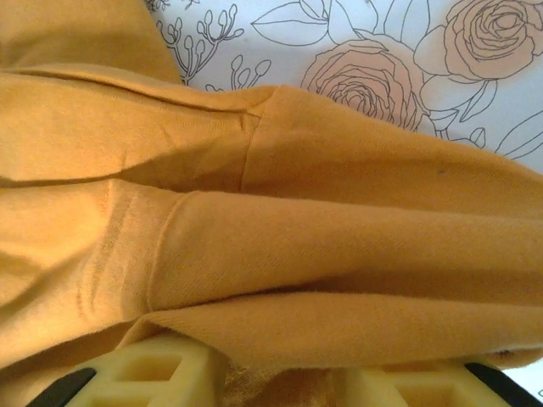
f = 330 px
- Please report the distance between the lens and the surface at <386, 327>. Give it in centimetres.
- 6.3 centimetres
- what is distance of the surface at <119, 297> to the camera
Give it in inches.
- 3.3 inches
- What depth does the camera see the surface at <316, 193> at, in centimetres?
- 10.0 centimetres
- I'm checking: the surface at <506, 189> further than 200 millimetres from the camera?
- no
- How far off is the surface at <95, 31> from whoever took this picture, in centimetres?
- 11.6 centimetres
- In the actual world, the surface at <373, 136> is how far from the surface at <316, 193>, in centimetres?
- 2.3 centimetres
